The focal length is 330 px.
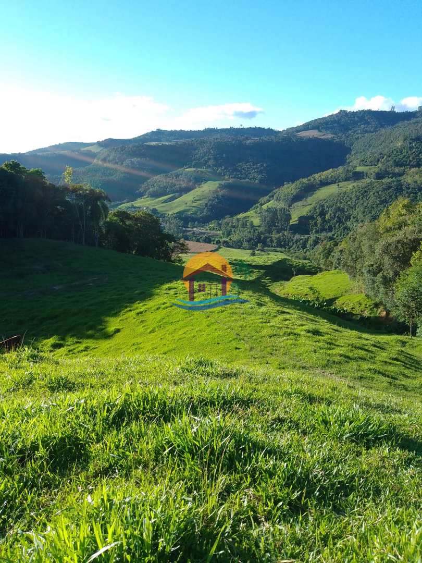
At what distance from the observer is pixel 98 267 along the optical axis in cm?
4706

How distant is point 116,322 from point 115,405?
23.1 m

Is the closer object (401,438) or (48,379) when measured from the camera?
(401,438)

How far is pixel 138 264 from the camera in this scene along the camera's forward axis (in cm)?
5062

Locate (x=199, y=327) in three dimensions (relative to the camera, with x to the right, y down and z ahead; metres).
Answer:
(-0.77, 3.16, 22.33)

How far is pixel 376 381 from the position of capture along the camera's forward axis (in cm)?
1539

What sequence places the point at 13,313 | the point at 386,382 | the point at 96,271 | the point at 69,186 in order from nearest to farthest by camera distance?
the point at 386,382 → the point at 13,313 → the point at 96,271 → the point at 69,186

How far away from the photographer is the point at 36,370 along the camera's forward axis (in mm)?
6051

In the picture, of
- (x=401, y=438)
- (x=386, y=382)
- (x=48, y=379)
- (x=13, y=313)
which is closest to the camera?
(x=401, y=438)

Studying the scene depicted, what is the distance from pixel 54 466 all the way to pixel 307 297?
2729 inches

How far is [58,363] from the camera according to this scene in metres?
7.79

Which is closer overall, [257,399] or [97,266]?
[257,399]

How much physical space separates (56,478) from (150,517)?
4.26 feet

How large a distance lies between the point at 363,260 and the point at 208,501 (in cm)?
6880

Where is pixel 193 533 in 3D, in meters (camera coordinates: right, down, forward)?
(-0.11, 1.65, 2.13)

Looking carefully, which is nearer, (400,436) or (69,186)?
(400,436)

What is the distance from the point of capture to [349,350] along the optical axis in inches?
755

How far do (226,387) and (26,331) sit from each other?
24.3 metres

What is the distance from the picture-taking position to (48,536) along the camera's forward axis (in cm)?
203

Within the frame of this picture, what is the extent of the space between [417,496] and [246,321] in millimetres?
19482

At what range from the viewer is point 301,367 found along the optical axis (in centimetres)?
1488

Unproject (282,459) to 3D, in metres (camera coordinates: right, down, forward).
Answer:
(0.69, 1.72, 3.16)

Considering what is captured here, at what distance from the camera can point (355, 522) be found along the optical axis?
2.53 meters
